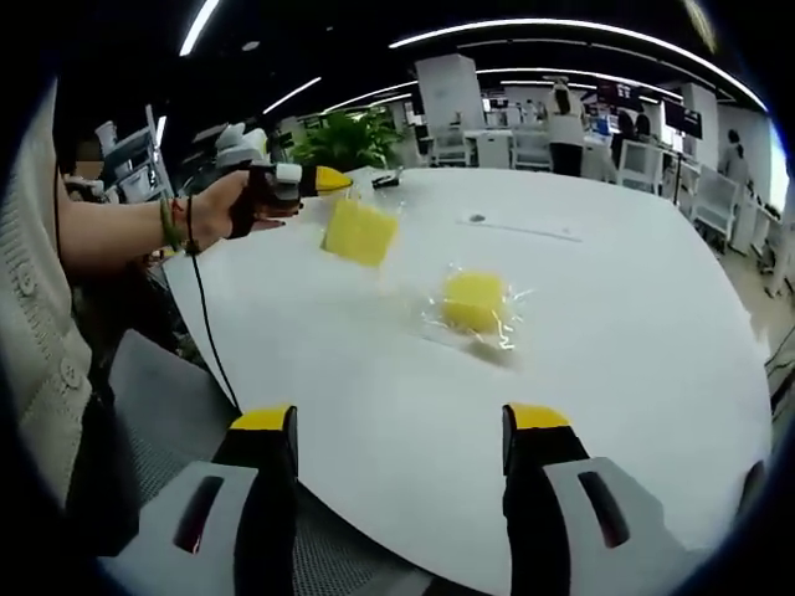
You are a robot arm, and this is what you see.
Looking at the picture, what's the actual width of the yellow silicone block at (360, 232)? 8.2 centimetres
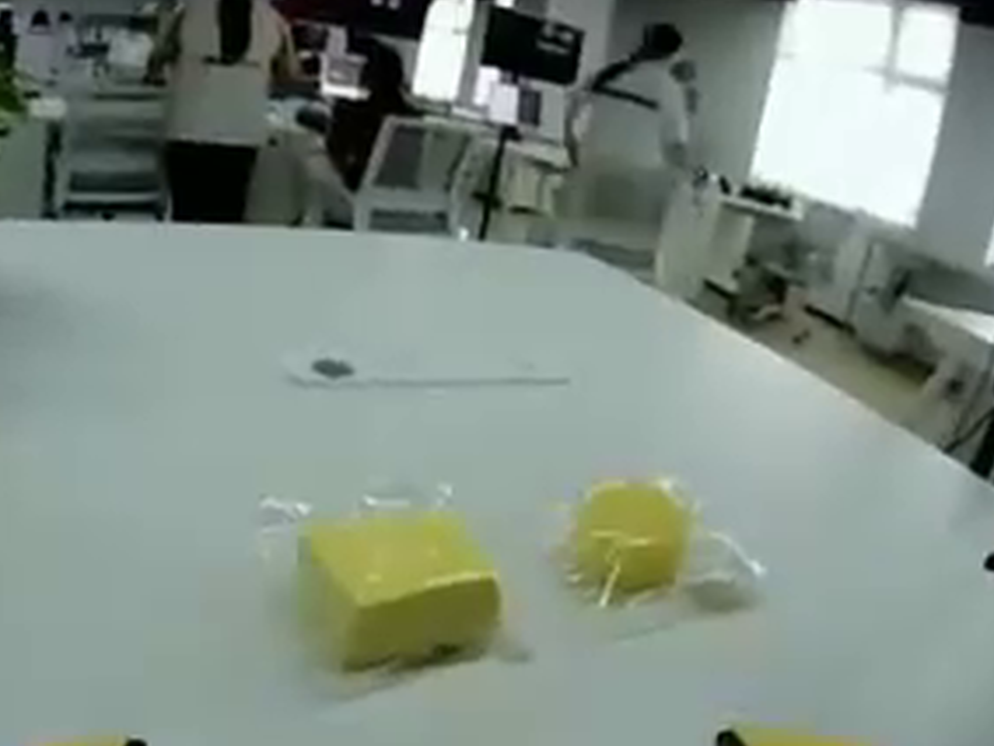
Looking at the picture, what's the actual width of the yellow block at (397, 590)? 10.1 centimetres
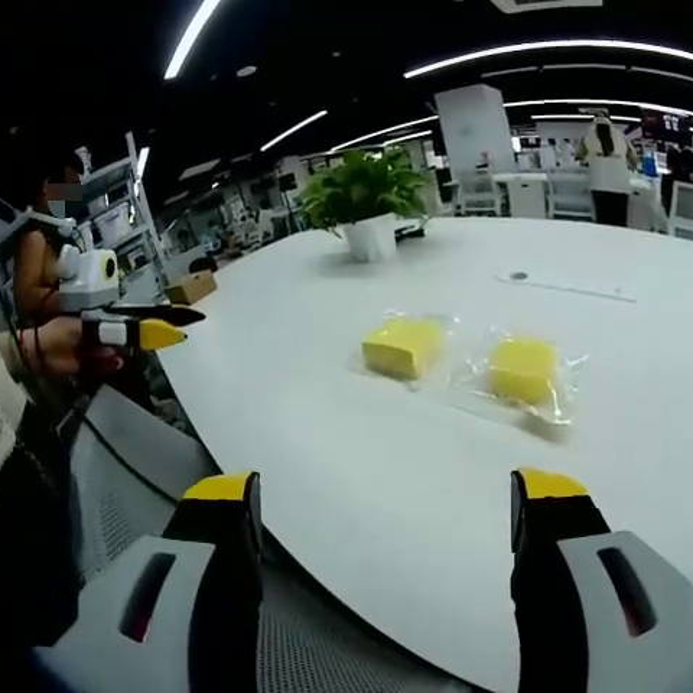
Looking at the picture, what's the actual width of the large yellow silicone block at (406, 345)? 10.5 centimetres
